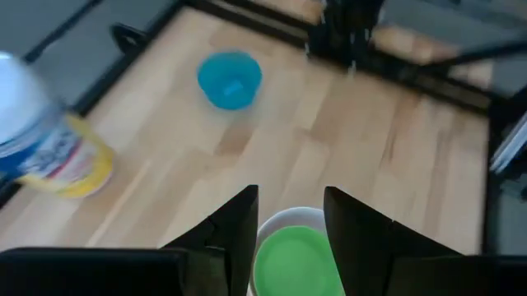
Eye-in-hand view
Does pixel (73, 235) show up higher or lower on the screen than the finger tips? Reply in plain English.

In the 2D image, pixel (73, 235) appears lower than the finger tips.

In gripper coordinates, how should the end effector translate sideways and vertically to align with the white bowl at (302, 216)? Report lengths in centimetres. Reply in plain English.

The in-plane displacement from the gripper axis to the white bowl at (302, 216) amounts to 4.0 centimetres right and 15.7 centimetres down.

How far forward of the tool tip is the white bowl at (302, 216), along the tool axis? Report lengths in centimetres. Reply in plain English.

I'd say 22.1 centimetres.

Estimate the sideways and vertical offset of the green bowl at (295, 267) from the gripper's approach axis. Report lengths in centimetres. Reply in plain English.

Move the gripper 3.0 centimetres right and 22.5 centimetres down.

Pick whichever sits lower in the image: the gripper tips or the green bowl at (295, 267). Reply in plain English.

The green bowl at (295, 267) is lower in the image.

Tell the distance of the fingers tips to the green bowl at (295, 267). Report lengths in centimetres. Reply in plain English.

Estimated at 30.1 centimetres.

